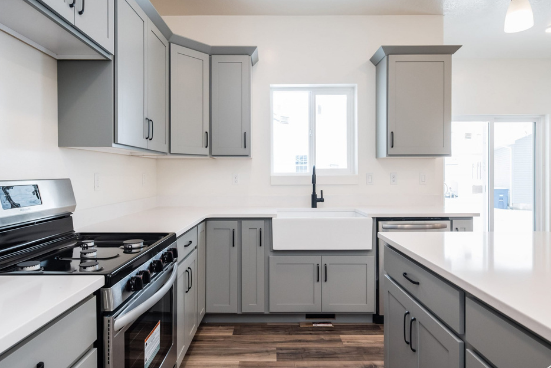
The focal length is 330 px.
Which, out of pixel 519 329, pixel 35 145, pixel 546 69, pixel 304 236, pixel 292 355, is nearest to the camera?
pixel 519 329

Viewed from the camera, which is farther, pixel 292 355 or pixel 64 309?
pixel 292 355

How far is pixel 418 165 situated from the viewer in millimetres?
3264

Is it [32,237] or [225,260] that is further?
[225,260]

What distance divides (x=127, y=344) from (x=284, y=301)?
166cm

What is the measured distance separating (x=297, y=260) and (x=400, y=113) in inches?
61.7

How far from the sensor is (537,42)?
3.82m

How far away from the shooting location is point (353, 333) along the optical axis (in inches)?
98.5

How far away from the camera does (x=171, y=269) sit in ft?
5.13

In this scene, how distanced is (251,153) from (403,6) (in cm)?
194

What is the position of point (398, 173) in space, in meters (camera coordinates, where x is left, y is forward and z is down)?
(-1.20, 3.26, -0.11)

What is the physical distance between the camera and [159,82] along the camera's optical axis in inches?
91.6

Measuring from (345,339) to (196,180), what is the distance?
1899 millimetres

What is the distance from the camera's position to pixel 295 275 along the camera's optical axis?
2615 millimetres

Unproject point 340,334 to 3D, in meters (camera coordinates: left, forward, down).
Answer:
(-0.49, 2.49, 1.13)

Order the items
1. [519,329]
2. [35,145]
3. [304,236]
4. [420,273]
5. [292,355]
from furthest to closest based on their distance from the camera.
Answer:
[304,236], [292,355], [35,145], [420,273], [519,329]

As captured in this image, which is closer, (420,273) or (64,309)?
(64,309)

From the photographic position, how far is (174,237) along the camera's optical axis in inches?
66.7

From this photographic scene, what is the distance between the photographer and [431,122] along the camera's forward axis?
9.65 ft

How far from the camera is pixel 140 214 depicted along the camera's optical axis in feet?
8.09

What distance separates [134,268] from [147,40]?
155 centimetres

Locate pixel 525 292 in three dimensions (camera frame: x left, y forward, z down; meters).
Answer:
(-0.62, 0.84, 0.27)

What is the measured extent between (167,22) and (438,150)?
2.81 m
